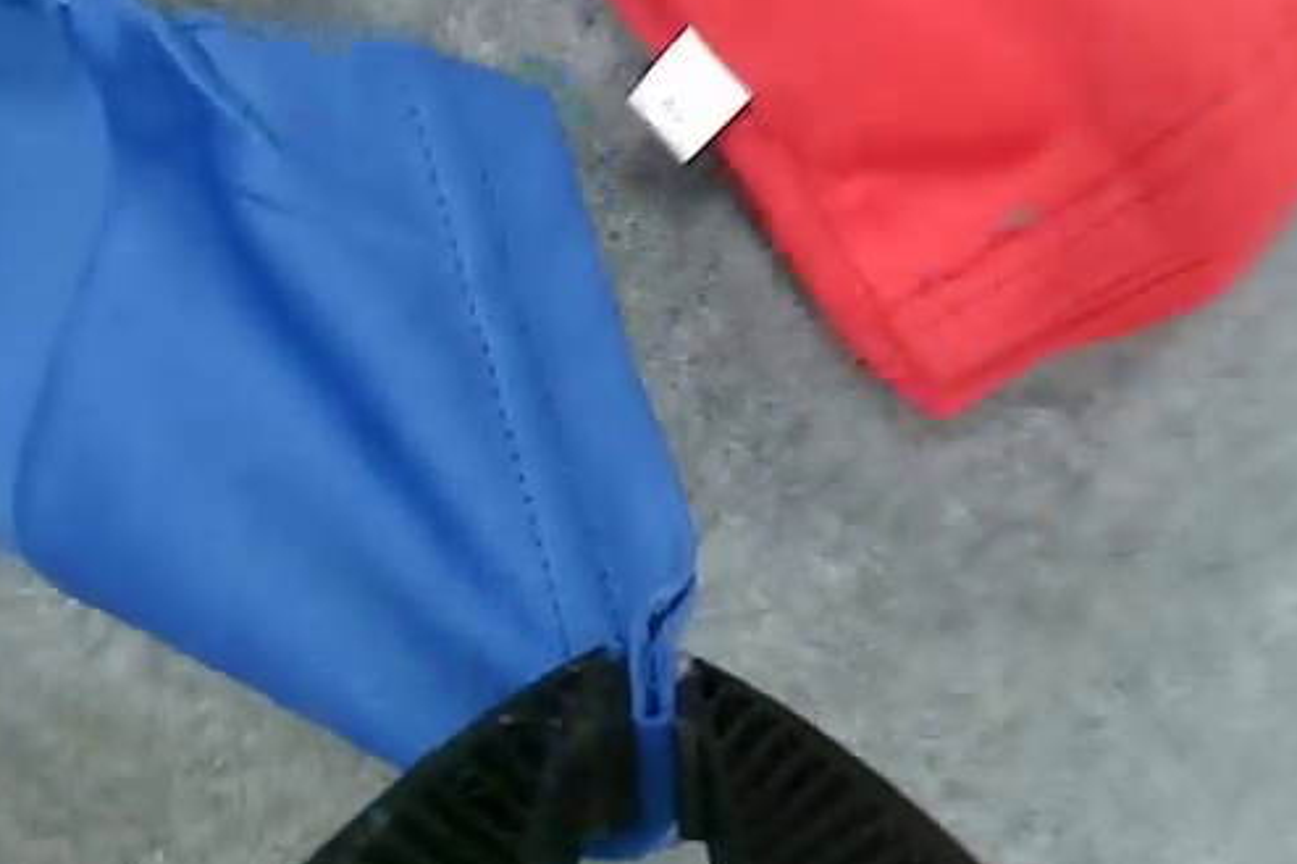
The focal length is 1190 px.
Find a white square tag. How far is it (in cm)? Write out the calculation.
Pixel: (686, 98)
Edge pixels: (656, 60), (719, 131)
Size in the image = sqrt((719 - 656)^2 + (131 - 60)^2) = 95 px
Physical size ≈ 1.5 cm
Distance from the camera = focal length * physical size / size in the image = 1190 * 1.5 / 95 = 18.8 cm
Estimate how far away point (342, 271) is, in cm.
16.8
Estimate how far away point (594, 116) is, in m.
0.204
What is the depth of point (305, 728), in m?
0.227
